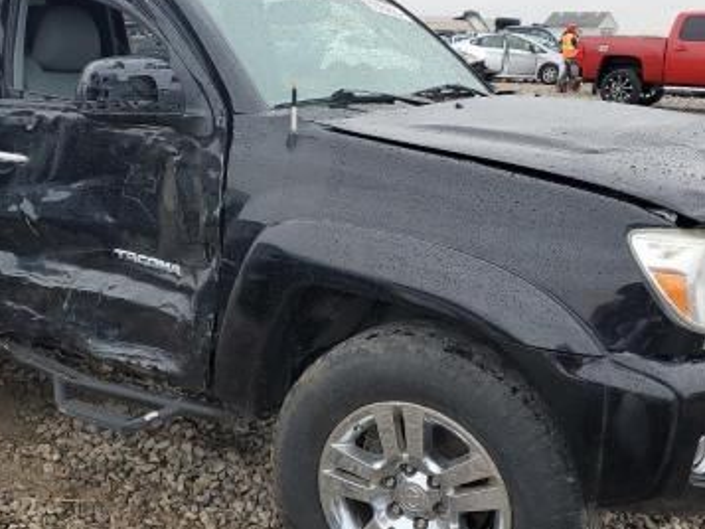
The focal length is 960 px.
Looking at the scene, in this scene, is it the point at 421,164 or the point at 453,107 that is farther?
the point at 453,107

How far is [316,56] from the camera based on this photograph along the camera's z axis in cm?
319

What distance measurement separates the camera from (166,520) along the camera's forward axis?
317cm

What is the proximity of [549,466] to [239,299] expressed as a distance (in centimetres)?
94

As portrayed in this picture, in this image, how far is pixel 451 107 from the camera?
3169mm

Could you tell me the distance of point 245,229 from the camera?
2.67 meters

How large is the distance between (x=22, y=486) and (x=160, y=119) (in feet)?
4.81

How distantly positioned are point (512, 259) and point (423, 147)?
397 mm

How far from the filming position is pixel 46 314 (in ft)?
10.2

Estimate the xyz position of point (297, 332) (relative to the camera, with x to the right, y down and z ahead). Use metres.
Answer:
(-0.16, 0.20, 2.78)

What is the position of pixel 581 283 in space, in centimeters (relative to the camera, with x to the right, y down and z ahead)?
(53, 4, 227)

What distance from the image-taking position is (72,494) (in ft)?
10.8

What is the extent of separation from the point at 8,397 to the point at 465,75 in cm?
234

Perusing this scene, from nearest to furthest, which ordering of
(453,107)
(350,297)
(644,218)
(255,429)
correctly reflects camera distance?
(644,218) → (350,297) → (453,107) → (255,429)

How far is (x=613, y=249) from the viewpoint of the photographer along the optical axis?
226cm

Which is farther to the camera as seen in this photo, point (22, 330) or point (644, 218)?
point (22, 330)

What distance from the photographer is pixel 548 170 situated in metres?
2.37

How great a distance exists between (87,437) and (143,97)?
1.53 m

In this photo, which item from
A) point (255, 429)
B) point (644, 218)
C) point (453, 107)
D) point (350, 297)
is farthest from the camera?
point (255, 429)

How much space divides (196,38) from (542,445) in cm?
151

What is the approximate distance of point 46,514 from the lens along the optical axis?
314cm

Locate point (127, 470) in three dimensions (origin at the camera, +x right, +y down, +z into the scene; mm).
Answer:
(-831, 763, 3479)
